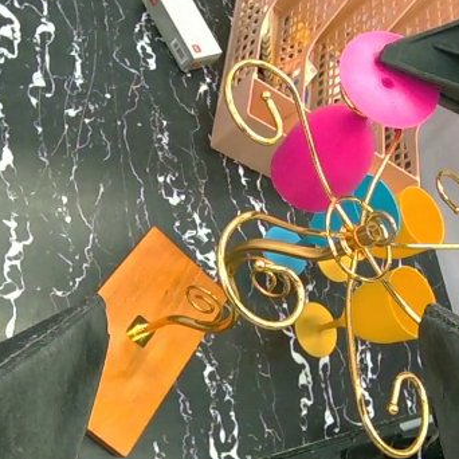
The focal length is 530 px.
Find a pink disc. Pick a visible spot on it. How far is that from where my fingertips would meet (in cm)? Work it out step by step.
Where the fingertips would meet: at (260, 313), depth ≈ 14.9 cm
Pink disc: at (388, 95), depth ≈ 36.3 cm
Ahead = object depth - fingertip depth = 36.3 - 14.9 = 21.4 cm
Right of the fingertips ≈ 8.6 cm
Down from the fingertips ≈ -12.3 cm
Straight-line distance = √(ahead² + right² + down²) = √(21.4² + 8.6² + (-12.3)²) = 26.1 cm
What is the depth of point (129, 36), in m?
0.678
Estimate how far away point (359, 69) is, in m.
0.362
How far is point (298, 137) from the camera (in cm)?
41.0
